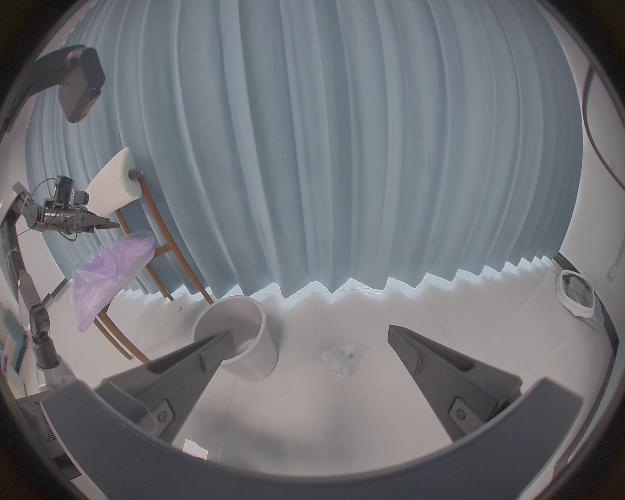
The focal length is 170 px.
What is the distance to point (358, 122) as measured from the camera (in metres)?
0.414

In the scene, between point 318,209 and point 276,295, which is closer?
point 318,209

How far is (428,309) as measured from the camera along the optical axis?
62.3 cm

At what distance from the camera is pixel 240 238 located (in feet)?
2.160

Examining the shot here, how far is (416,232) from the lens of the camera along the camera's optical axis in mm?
612

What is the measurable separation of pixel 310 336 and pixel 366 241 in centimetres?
44.3

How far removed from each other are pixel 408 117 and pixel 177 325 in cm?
131.4

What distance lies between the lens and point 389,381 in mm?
421

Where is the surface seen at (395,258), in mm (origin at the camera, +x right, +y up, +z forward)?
(368, -35, 688)

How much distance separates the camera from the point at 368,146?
44.9 cm

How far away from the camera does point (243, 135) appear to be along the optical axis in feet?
1.272

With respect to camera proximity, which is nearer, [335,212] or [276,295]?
[335,212]

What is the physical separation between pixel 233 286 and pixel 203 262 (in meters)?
0.231

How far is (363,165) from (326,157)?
0.141 metres

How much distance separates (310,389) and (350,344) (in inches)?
7.98

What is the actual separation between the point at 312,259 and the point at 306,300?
200 millimetres

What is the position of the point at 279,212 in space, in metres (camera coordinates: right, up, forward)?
(-0.111, 0.132, 0.572)

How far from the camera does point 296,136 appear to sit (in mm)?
463

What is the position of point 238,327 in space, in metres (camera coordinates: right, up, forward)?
(-0.266, -0.280, 0.552)

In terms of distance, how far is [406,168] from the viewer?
0.457 metres

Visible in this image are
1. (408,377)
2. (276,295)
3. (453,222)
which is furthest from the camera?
(276,295)

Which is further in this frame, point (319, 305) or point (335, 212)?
point (319, 305)

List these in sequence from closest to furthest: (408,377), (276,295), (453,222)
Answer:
(408,377) < (453,222) < (276,295)
